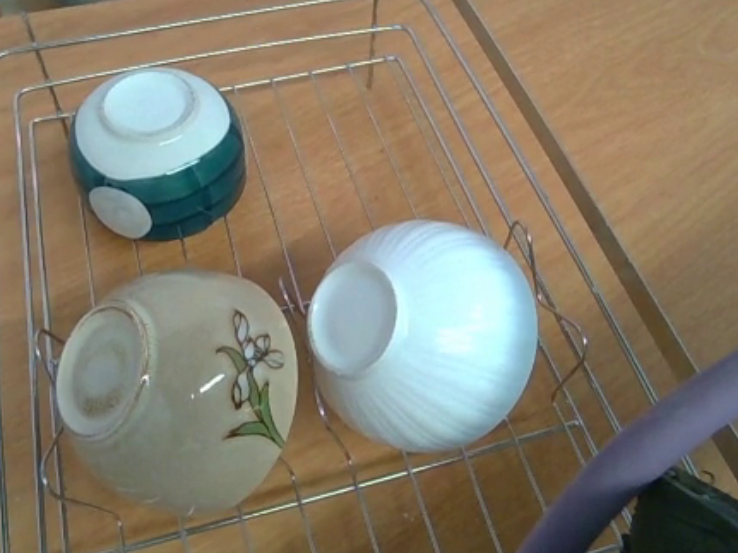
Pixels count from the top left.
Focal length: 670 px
Along the tool's pointing axis, how far past the tip is the teal-banded bowl @ 156,148 (cm)? Use a full sentence.
Ignoring sideways offset, the teal-banded bowl @ 156,148 is ahead of the fingertips along the tool axis by 30.4 cm.
How far is the teal-banded bowl @ 156,148 laterally from where the fingertips are (cm)? Use a full sentence.
The TCP must translate sideways to align with the teal-banded bowl @ 156,148, by 8.7 cm left.
how far ahead along the gripper direction is the plain white bowl @ 423,322
Answer in cm. Use a full sentence.
To be level with the plain white bowl @ 423,322, the gripper must still advance 18.0 cm.
